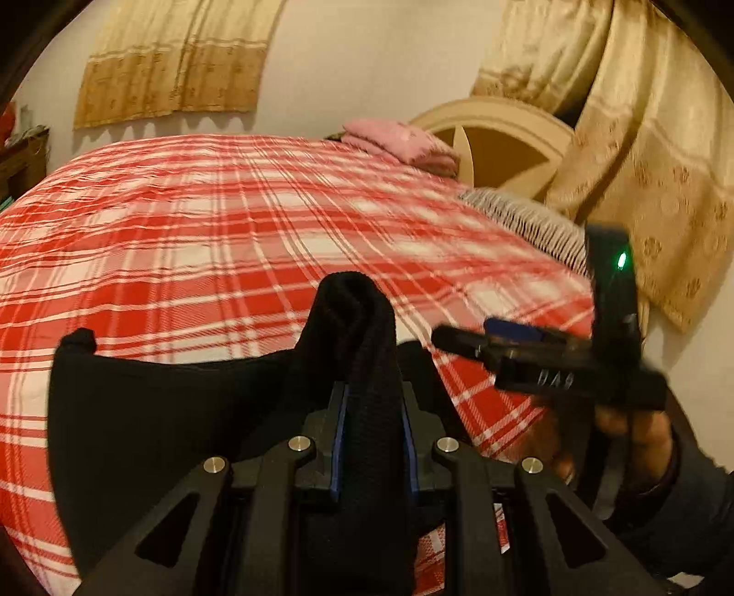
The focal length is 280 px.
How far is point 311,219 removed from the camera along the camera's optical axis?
1.418 ft

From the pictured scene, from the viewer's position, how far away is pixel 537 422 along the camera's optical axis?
235 millimetres

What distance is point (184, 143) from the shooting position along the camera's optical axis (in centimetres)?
76.0

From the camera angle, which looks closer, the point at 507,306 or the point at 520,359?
the point at 520,359

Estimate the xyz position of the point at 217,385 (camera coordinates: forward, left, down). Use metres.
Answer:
(0.153, 0.095, 0.043)

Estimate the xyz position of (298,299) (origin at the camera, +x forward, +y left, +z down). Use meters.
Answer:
(0.277, 0.071, -0.016)

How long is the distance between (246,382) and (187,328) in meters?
0.097

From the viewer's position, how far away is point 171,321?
0.206 meters

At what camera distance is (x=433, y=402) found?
212 millimetres

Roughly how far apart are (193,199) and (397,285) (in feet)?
1.272

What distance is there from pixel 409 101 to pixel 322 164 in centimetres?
138.5

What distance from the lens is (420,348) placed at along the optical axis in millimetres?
243

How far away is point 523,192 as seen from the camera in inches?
41.13

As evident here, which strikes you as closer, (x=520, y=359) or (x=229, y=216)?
(x=520, y=359)

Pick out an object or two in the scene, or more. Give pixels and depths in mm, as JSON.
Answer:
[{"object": "black pants", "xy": [152, 413], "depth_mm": 130}, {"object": "cream headboard", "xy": [496, 133], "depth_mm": 1090}]

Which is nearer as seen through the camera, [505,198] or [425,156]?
[505,198]

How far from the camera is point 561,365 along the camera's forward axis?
0.123 meters

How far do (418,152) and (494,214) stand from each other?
1.651 feet
